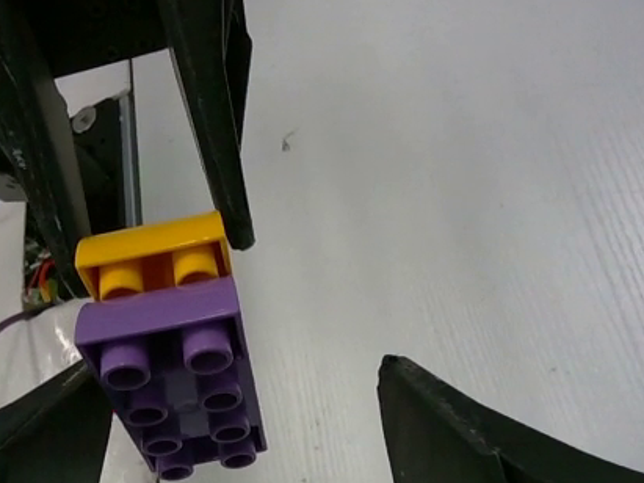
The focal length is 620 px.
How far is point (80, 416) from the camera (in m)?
0.122
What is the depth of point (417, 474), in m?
0.113
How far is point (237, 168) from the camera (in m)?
0.137
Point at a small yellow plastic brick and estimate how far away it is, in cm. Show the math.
Location: (157, 256)
Endpoints: (78, 271), (226, 242)
Apparent size = sqrt((226 - 78)**2 + (271 - 242)**2) = 151 px
Actual size ~ 3.1 cm
Depth = focal length * actual size / apparent size = 620 * 3.1 / 151 = 12.7 cm
